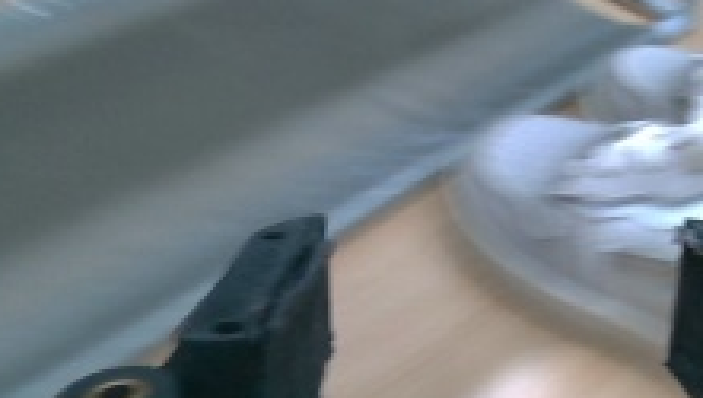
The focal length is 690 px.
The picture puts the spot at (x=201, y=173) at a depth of 0.30 meters.
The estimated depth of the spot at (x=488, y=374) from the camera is 0.22 meters.
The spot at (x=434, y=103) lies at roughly 0.33 meters from the camera.
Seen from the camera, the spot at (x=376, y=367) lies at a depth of 0.23 meters.
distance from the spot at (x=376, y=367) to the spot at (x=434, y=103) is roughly 0.15 meters
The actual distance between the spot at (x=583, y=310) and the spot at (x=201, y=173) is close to 0.17 meters.
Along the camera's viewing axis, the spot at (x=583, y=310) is 0.21 meters out.
